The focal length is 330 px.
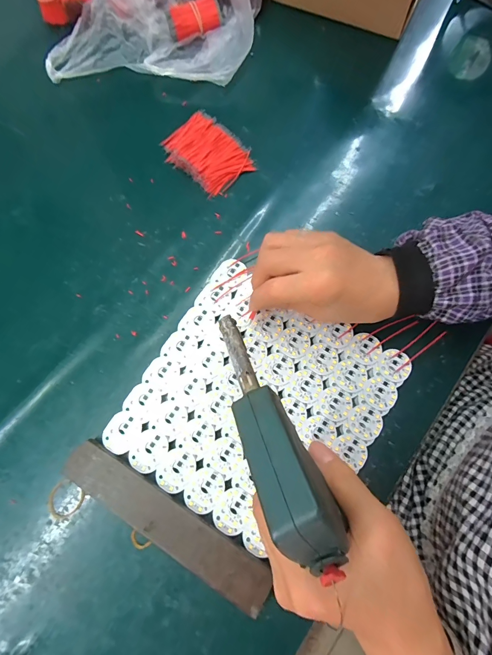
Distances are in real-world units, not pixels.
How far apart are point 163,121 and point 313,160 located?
19.7 centimetres

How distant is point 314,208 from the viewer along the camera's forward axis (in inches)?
14.57

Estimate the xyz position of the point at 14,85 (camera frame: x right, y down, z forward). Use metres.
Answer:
(-0.306, -0.321, 0.432)

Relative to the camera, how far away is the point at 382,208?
0.367m

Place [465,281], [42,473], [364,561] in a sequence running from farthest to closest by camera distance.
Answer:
[42,473] → [465,281] → [364,561]

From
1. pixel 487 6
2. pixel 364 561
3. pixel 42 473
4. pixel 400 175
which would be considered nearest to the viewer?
pixel 364 561

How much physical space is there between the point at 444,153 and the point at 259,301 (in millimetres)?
309

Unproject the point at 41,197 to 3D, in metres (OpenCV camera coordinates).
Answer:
(-0.238, -0.152, 0.381)

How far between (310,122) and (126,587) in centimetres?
52.5

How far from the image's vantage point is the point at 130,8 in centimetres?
42.3

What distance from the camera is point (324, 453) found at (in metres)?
0.214

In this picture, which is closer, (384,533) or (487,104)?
(384,533)

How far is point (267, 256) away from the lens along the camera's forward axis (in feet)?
0.886

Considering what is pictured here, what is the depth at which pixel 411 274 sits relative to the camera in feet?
0.896

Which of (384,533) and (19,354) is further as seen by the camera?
(19,354)

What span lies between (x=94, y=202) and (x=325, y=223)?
0.875ft

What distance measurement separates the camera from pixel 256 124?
0.400m

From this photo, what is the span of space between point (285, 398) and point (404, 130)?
350mm

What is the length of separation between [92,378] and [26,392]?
0.064 m

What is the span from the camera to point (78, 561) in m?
0.283

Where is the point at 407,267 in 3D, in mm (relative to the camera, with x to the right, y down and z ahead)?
(136, -50, 274)

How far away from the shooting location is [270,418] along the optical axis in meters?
0.183

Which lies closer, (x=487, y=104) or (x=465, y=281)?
(x=465, y=281)
